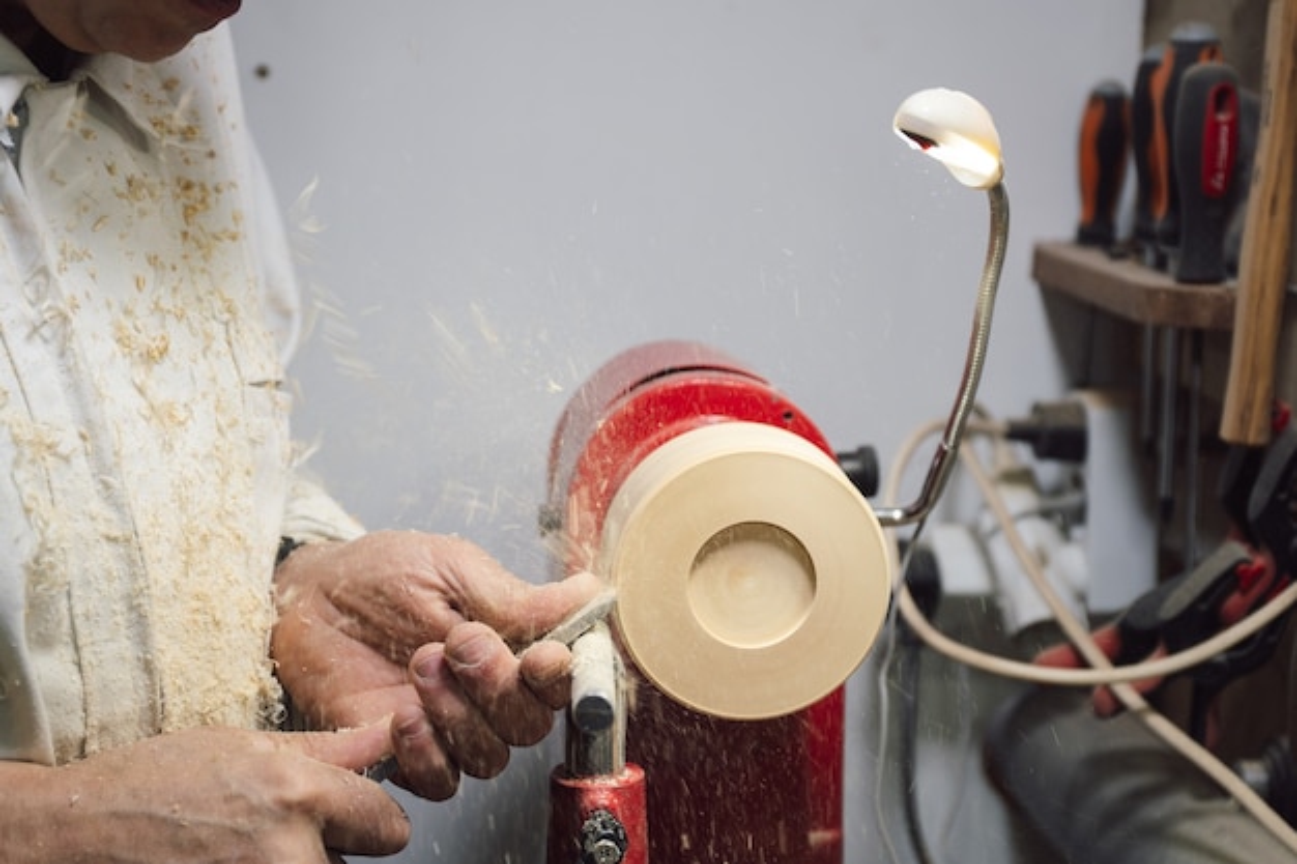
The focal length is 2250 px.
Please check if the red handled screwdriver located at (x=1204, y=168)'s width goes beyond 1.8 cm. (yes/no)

yes

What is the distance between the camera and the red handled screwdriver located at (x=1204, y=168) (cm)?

122.6

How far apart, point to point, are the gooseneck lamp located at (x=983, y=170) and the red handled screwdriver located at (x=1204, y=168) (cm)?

35.8

